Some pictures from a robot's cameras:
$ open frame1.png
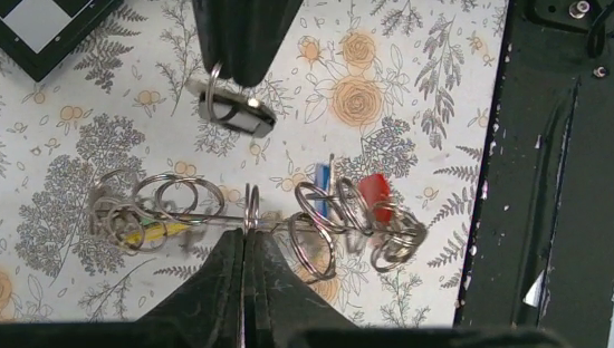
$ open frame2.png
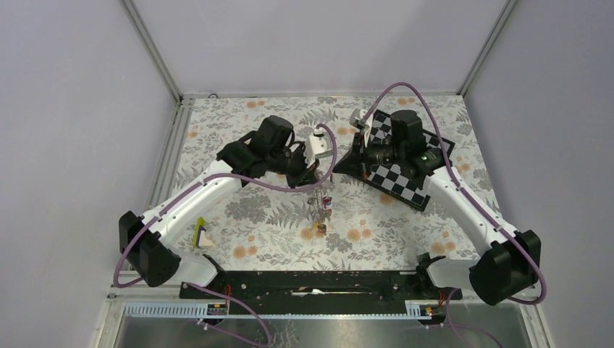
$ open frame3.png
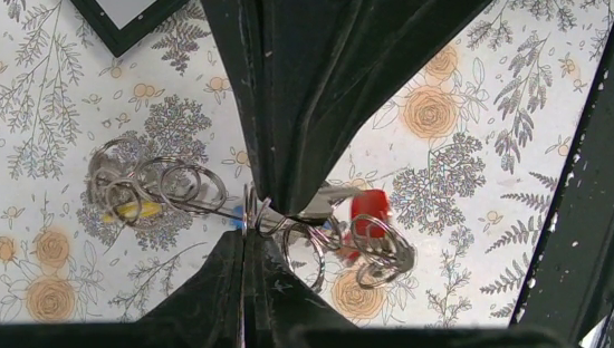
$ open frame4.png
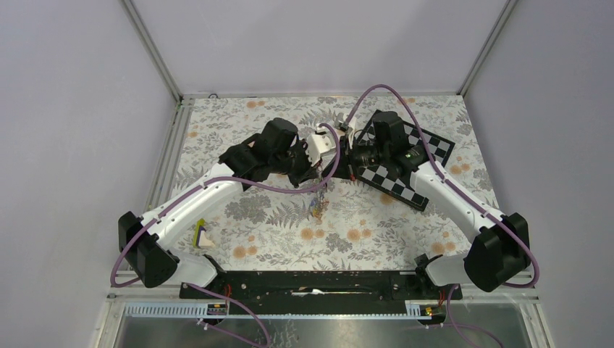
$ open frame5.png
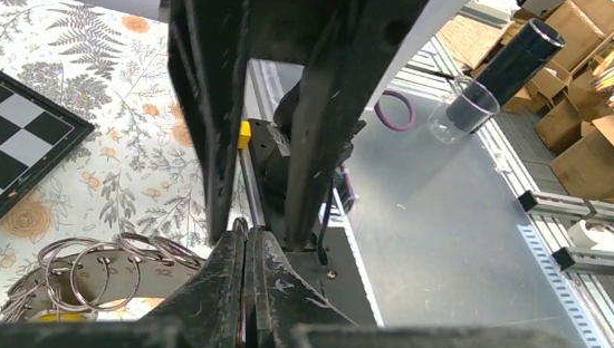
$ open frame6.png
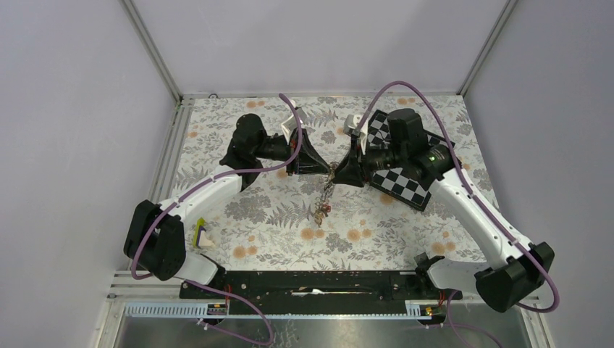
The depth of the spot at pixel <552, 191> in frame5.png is 2825 mm.
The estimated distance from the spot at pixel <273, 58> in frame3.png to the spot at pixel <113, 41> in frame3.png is 300 mm.
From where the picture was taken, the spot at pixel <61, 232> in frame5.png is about 425 mm away.
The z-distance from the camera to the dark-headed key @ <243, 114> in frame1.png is 118 mm.
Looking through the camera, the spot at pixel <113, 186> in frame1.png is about 350 mm away.
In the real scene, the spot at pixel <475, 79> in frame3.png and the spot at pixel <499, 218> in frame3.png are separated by 107 mm, point to point.
